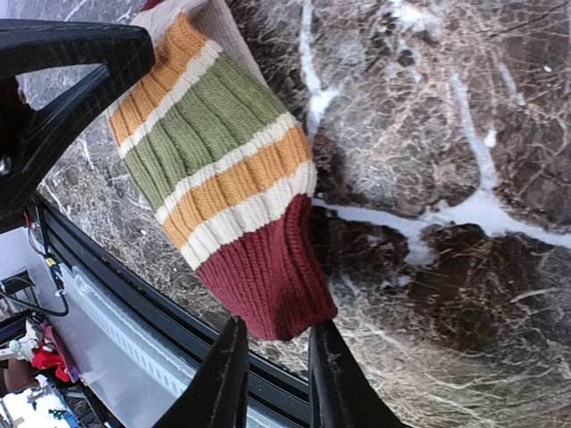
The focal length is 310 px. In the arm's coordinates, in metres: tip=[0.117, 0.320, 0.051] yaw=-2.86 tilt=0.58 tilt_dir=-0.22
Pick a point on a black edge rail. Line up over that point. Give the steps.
Black edge rail: at (278, 392)
Going straight down, the gripper lands at: (299, 303)
Error right in the picture ≈ -0.026 m
Error up in the picture ≈ -0.098 m
Picture right, in the arm's axes = (cos(yaw), sin(yaw)) = (cos(-2.86), sin(-2.86)) = (-0.961, -0.278)
Picture up, in the arm's axes = (-sin(yaw), cos(yaw)) = (0.278, -0.961)
Move = error right * picture right + error up * picture up = -0.026 * (-0.961, -0.278) + (-0.098) * (0.278, -0.961) = (-0.002, 0.101) m
Target = tip + move = (0.117, 0.320) + (-0.002, 0.101) = (0.115, 0.421) m
Length of the move = sqrt((-0.002)^2 + 0.101^2) = 0.101 m
Lined up before moving (within 0.02 m)? 0.101 >= 0.02, so no
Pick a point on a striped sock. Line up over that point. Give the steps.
Striped sock: at (217, 155)
Going straight down, the gripper lands at: (299, 303)
Error right in the picture ≈ -0.044 m
Error up in the picture ≈ 0.040 m
Picture right, in the arm's axes = (cos(yaw), sin(yaw)) = (cos(-2.86), sin(-2.86)) = (-0.961, -0.278)
Picture up, in the arm's axes = (-sin(yaw), cos(yaw)) = (0.278, -0.961)
Move = error right * picture right + error up * picture up = -0.044 * (-0.961, -0.278) + 0.040 * (0.278, -0.961) = (0.053, -0.026) m
Target = tip + move = (0.117, 0.320) + (0.053, -0.026) = (0.170, 0.294) m
Length of the move = sqrt(0.053^2 + (-0.026)^2) = 0.059 m
Lined up before moving (within 0.02 m)? 0.059 >= 0.02, so no
